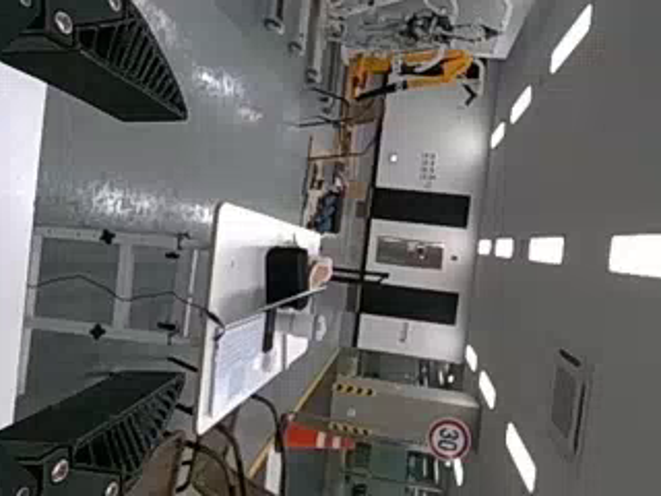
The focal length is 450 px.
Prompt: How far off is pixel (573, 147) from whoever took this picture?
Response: 4.57 m

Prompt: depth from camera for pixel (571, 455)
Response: 3.64 m

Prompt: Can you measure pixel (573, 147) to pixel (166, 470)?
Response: 4.70 m

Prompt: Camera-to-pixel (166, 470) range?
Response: 1.55 m

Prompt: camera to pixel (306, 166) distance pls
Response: 4.59 m

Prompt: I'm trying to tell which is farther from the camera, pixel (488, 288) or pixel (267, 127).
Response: pixel (488, 288)

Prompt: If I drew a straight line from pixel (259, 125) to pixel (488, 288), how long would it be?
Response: 6.14 m

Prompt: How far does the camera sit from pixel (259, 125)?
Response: 3.23 m

